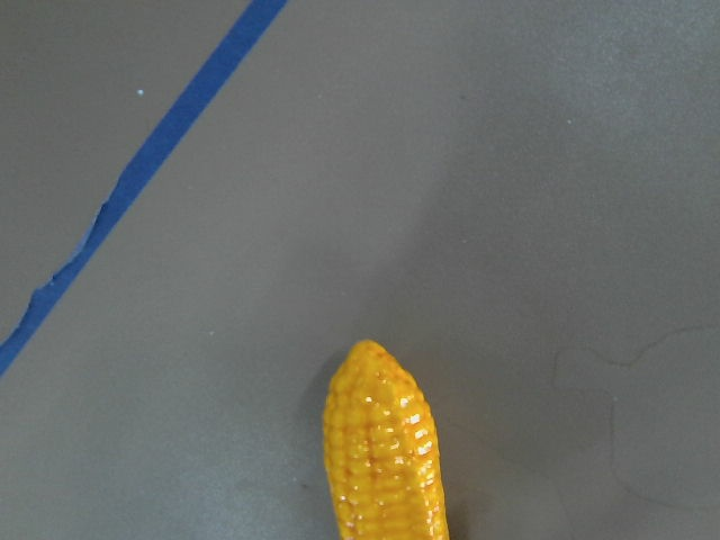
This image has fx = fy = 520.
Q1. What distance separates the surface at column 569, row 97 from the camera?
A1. 16.6 cm

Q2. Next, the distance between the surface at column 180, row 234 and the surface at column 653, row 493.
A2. 19.0 cm

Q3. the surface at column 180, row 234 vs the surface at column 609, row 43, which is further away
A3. the surface at column 180, row 234

